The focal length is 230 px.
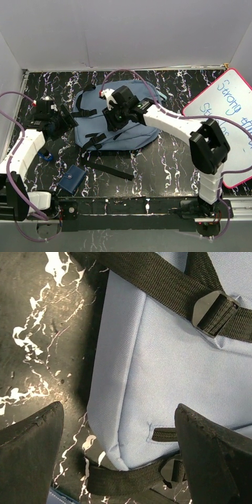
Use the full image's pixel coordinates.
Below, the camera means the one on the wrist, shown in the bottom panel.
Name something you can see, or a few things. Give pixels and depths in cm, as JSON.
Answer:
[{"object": "bag", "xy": [218, 372], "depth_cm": 21.8}]

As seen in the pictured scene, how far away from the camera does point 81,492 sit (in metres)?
0.279

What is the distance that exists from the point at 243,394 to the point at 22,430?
228 mm

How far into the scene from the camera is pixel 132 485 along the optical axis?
215 mm

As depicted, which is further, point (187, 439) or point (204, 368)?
point (204, 368)

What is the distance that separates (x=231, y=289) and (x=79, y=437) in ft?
0.682

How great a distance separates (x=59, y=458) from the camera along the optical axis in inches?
9.91

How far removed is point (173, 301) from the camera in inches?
6.68

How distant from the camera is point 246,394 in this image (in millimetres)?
247

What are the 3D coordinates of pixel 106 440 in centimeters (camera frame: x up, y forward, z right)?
(-5.4, 19.4, -1.7)

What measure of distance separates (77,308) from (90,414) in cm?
10.1

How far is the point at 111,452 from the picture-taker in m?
0.199

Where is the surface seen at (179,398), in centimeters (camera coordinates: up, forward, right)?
(-1.9, 20.9, 4.9)

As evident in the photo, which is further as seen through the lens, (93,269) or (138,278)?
(93,269)

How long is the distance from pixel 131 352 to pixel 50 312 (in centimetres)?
8.8

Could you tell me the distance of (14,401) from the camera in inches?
8.39

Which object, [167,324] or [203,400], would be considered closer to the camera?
[167,324]

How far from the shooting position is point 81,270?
0.207 meters
